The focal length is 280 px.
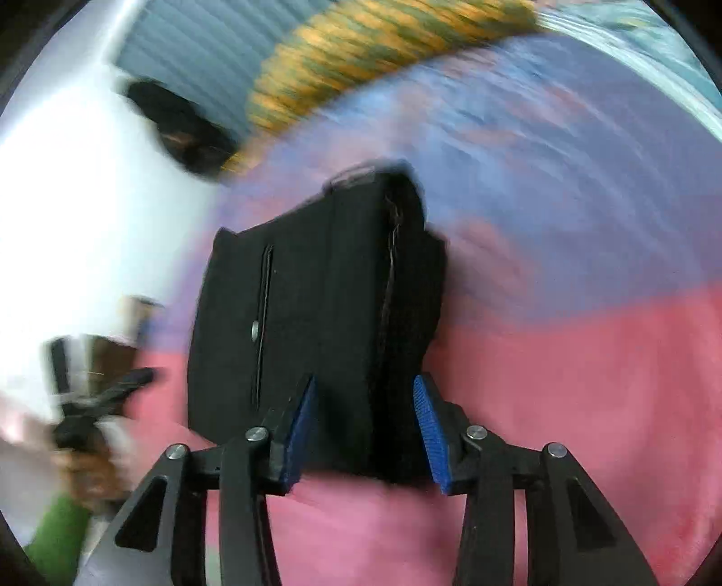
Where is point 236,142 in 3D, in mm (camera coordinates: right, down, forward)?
(-1142, -1520, 1951)

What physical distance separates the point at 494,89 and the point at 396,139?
170 millimetres

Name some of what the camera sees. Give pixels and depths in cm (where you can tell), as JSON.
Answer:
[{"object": "white wall", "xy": [67, 203]}, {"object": "folded pants", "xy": [315, 315], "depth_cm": 13.8}]

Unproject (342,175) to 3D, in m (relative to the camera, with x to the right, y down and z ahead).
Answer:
(-0.030, -0.180, 0.330)

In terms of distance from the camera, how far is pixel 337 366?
4.86 inches

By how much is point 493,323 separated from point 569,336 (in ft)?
0.152

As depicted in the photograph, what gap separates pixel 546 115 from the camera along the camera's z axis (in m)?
0.197

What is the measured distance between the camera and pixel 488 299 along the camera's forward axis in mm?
159

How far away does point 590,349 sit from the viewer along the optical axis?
0.112m

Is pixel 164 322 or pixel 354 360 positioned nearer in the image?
pixel 354 360

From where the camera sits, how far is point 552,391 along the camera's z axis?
4.57 inches

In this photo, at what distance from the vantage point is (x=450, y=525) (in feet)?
0.353

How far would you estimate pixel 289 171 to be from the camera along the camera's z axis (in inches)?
17.98

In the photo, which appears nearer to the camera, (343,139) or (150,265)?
(343,139)

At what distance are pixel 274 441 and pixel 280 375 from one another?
0.076 meters

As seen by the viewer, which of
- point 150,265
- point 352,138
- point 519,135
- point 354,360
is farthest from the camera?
point 150,265

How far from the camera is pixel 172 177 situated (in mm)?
1700

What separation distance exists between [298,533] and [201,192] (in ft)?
8.438
